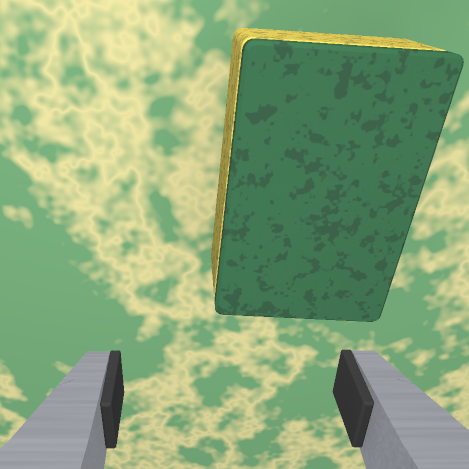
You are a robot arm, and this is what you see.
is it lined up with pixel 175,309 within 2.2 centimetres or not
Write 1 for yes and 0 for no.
0

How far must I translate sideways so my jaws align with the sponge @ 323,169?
Right by 2.9 centimetres

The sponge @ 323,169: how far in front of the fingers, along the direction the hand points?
Around 4.4 centimetres

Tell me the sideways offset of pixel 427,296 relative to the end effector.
Right by 9.1 centimetres

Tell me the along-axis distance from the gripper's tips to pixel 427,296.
Around 7.8 centimetres

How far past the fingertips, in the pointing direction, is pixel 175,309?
Around 7.9 centimetres

